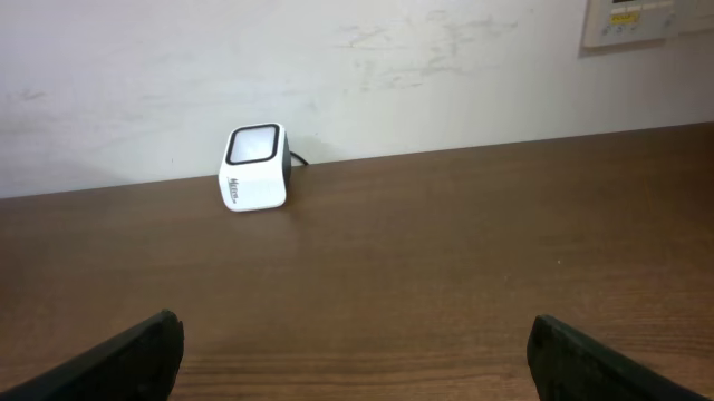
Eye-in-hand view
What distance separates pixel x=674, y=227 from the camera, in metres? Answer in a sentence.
In this image, the depth of pixel x=674, y=227 is roughly 0.376 metres.
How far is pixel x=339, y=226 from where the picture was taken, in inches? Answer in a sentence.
Seen from the camera, pixel x=339, y=226 lies at a depth of 18.0 inches.
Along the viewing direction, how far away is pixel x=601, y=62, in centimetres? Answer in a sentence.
Pixel x=601, y=62 appears at a camera distance of 55.1 centimetres.
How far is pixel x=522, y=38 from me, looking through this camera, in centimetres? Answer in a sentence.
Pixel x=522, y=38 sits 53.7 centimetres from the camera.
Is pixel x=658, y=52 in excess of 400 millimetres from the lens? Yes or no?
yes
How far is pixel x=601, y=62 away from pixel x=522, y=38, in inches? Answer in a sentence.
The distance from pixel x=601, y=62 to pixel x=522, y=38 is 5.3 inches.
